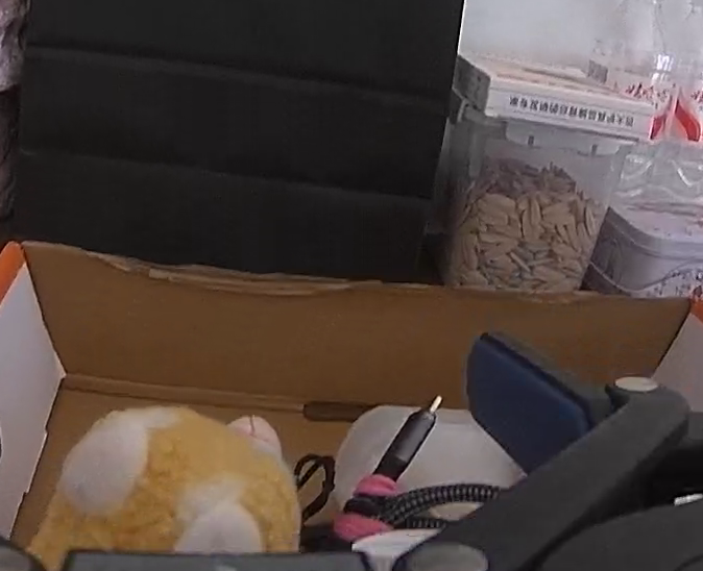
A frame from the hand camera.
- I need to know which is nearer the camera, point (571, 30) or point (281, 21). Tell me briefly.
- Between point (571, 30) and point (281, 21), the one more in the foreground is point (281, 21).
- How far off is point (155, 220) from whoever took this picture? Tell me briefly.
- The depth of point (155, 220) is 470 millimetres.
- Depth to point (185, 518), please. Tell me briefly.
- Point (185, 518) lies at roughly 163 millimetres from the camera.
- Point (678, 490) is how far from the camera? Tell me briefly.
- From where the picture was taken, point (678, 490) is about 95 millimetres away.
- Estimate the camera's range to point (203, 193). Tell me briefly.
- Looking through the camera, point (203, 193) is about 466 millimetres away.
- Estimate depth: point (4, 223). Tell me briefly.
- Looking through the camera, point (4, 223) is about 483 millimetres away.
